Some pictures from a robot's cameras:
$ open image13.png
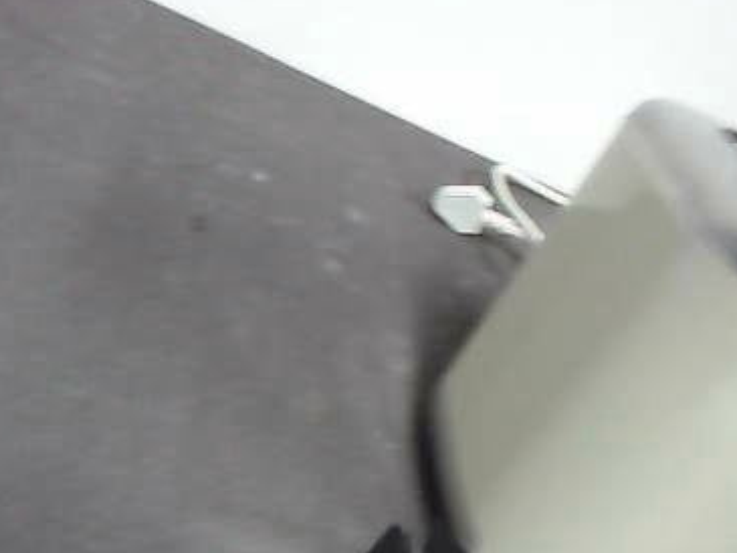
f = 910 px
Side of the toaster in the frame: right.
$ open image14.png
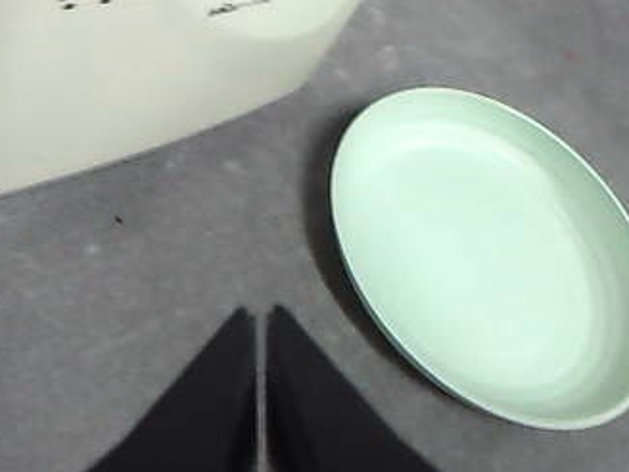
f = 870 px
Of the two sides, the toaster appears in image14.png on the left.
